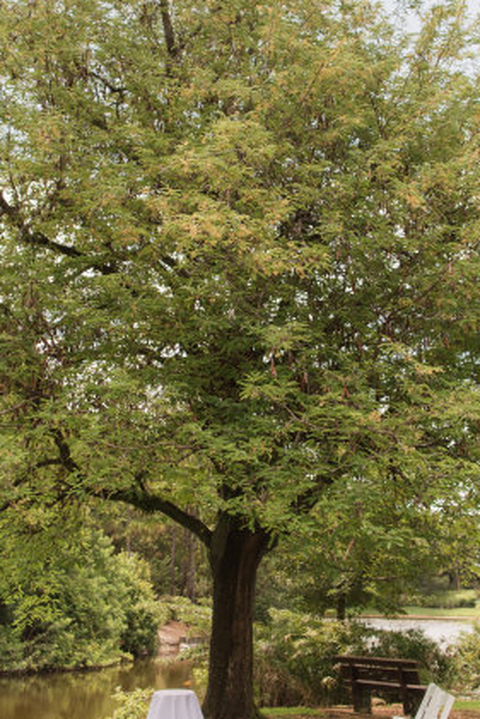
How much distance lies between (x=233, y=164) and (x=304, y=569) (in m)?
9.79

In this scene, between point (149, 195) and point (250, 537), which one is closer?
point (149, 195)

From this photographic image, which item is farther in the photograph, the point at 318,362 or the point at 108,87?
the point at 108,87

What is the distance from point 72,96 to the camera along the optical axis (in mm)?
9446

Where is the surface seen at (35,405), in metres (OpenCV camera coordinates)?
(-2.43, 0.55, 9.04)

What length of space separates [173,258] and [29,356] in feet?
8.30

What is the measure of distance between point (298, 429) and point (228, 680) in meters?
5.35

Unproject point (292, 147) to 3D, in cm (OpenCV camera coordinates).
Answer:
(60, -238, 849)

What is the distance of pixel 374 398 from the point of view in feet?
28.2

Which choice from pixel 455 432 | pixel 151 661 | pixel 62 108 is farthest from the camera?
pixel 151 661

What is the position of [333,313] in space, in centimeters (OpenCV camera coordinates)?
(109, -53, 868)

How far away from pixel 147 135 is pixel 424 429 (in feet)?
15.1

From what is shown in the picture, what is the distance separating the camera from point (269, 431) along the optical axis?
7.81 m

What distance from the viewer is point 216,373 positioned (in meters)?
9.07

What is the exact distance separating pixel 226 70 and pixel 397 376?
467cm

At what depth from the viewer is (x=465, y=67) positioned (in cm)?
991

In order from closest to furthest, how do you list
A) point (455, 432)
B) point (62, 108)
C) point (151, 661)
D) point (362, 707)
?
point (455, 432) → point (62, 108) → point (362, 707) → point (151, 661)

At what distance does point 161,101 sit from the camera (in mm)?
9813

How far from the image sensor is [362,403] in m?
7.61

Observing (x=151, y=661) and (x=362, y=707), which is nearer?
(x=362, y=707)

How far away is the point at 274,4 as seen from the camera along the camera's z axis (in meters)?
9.38

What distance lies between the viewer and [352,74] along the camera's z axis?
28.6 ft

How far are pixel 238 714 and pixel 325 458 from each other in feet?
17.1
